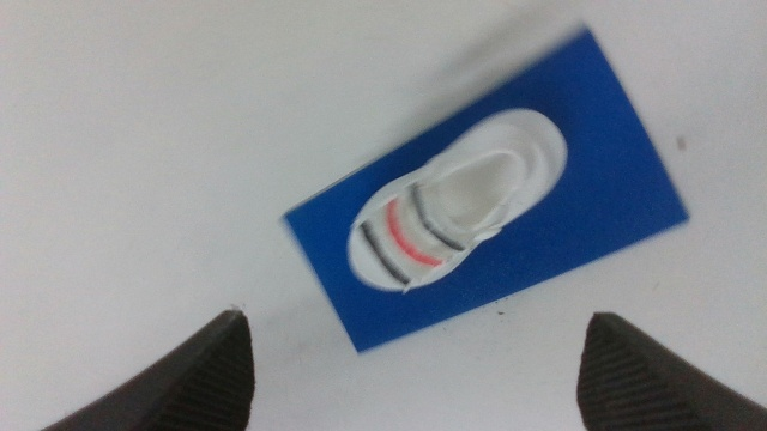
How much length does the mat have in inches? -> 7.4 inches
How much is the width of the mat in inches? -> 3.8 inches
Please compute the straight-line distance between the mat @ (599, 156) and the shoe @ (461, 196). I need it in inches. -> 2.7 inches
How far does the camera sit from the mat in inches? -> 10.0 inches
